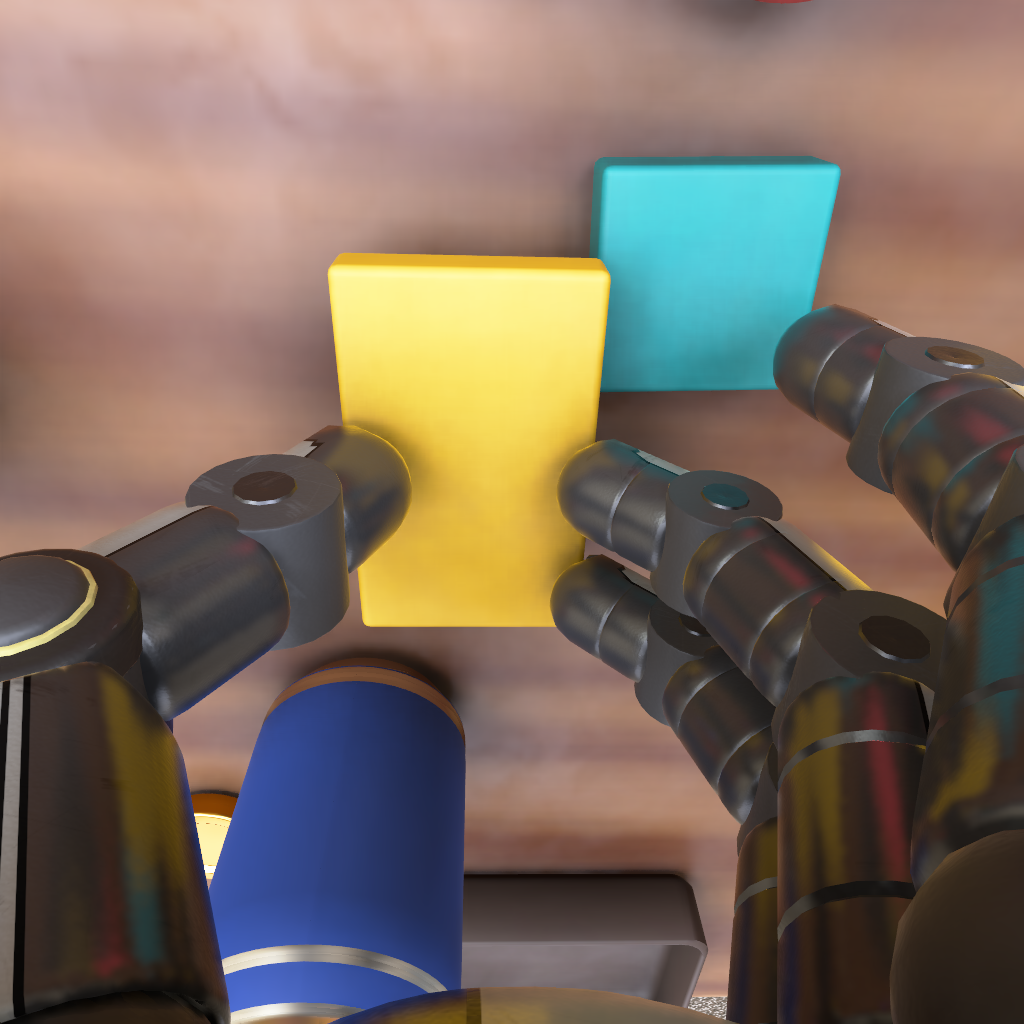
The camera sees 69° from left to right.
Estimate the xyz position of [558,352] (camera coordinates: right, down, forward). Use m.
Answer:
(0.009, -0.032, 0.151)

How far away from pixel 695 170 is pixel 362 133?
71 mm

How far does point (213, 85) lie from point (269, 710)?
170 mm

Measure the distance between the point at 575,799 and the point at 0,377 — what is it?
0.231 m

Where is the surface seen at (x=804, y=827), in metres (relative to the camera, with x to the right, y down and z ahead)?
(0.034, 0.036, 0.086)

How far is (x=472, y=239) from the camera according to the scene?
173 millimetres

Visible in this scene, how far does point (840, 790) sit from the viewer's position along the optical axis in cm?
8.5

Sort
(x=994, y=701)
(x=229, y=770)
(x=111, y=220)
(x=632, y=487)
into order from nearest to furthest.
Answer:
(x=994, y=701) → (x=632, y=487) → (x=111, y=220) → (x=229, y=770)

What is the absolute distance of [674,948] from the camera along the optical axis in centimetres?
32.4

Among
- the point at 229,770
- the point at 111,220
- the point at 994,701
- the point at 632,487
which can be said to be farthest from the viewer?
the point at 229,770

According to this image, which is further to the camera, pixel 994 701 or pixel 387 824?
pixel 387 824

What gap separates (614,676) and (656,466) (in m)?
0.120

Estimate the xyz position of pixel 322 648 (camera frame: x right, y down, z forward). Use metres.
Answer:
(-0.061, 0.044, 0.238)

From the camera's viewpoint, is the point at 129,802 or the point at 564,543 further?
the point at 564,543

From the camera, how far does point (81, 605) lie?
9.6 centimetres

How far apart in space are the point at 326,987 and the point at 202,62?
19.2 cm

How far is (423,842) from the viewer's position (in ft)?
0.616

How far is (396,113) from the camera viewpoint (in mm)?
158

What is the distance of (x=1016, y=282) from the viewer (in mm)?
183

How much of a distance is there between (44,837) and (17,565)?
0.043 meters

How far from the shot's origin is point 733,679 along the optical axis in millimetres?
140

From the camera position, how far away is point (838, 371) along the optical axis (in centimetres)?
13.1

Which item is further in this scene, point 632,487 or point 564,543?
point 564,543
